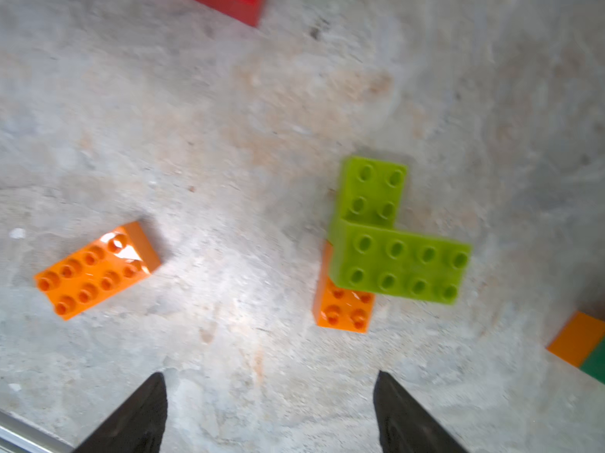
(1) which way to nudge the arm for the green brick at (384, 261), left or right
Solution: right
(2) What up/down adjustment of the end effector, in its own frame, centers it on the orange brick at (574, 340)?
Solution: down by 1.9 inches
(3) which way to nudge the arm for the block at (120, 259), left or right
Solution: left
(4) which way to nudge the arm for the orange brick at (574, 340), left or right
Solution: right
